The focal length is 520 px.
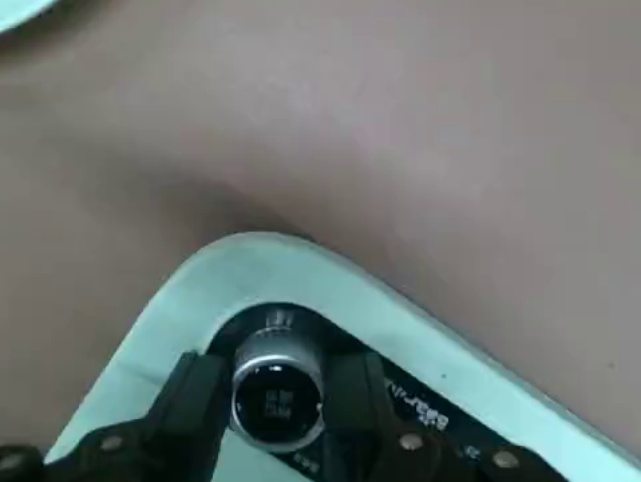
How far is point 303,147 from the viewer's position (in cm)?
21.6

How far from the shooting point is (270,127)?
0.214 meters

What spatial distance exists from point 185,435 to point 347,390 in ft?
0.130

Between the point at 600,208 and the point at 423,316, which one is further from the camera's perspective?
the point at 600,208

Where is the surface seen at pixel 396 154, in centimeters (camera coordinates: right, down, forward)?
(3.2, -3.6, 21.7)

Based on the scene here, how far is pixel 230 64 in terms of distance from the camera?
210mm

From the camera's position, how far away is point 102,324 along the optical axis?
8.97 inches

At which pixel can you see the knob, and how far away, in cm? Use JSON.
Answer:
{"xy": [279, 395], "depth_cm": 15.5}

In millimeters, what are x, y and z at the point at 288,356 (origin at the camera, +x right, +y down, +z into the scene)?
(-10, 34, 155)

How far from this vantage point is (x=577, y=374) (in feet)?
0.774

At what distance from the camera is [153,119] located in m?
0.213

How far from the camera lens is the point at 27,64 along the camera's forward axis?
0.208m

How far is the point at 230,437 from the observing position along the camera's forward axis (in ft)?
0.586

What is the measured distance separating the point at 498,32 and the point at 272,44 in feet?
0.306

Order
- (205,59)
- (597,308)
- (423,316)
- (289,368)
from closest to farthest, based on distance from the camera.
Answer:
(289,368)
(423,316)
(205,59)
(597,308)

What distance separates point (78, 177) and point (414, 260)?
0.148 meters

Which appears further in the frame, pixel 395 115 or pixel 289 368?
pixel 395 115

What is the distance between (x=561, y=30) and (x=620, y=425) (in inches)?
7.00
